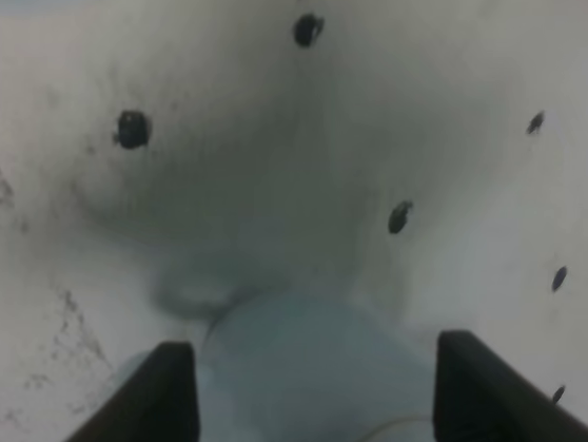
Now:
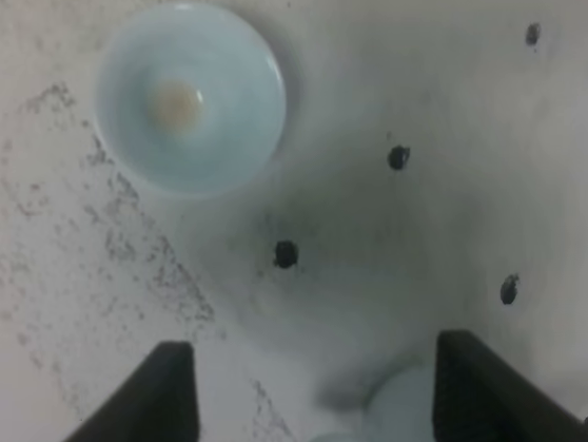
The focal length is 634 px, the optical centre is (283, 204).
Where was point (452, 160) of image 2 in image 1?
[372, 49]
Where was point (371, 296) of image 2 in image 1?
[238, 203]
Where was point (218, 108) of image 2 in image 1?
out of view
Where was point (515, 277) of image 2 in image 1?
[409, 204]
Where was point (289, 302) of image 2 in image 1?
[127, 194]
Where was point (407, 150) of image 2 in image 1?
[320, 22]
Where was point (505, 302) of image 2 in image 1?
[391, 230]
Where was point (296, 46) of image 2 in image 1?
out of view
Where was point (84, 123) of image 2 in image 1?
out of view
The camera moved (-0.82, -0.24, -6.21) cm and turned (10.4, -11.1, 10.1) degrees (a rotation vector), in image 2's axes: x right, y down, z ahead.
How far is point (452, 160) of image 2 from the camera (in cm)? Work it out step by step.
Match in image 1: (372, 49)
Lens distortion: small
Without the rotation = (372, 49) rotated by (-10.4, 11.1, -10.1) degrees = (478, 139)
Disparity in x = 478 - 452 = 26 px
Pixels from centre = 478 - 283 = 195 px
Depth = (focal length × move right - pixels from centre × move ahead) / disparity = (634 × (-0.82) - 195 × (-6.21)) / 26 = (-519.88 - (-1210.95)) / 26 = 691.07 / 26 = 26.6 cm
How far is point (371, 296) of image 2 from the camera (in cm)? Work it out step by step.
Match in image 1: (238, 203)
Lens distortion: small
Without the rotation = (238, 203) rotated by (-10.4, 11.1, -10.1) degrees = (372, 317)
Disparity in y = 317 - 296 = 21 px
Pixels from centre = 317 - 204 = 113 px
Depth = (focal length × move down - pixels from centre × move ahead) / disparity = (634 × (-0.24) - 113 × (-6.21)) / 21 = (-152.16 - (-701.73)) / 21 = 549.57 / 21 = 26.2 cm
